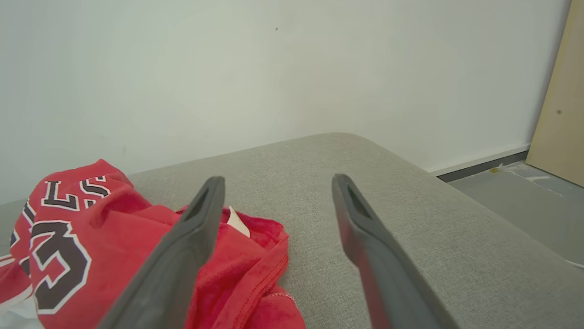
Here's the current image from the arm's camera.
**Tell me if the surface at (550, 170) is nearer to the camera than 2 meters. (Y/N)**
Y

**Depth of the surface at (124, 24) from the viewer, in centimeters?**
The surface at (124, 24) sits about 53.4 centimeters away.

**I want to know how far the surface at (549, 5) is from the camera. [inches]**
31.8 inches, roughly.

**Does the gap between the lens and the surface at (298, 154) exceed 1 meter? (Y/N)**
N

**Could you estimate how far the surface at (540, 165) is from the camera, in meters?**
Approximately 0.952 meters.

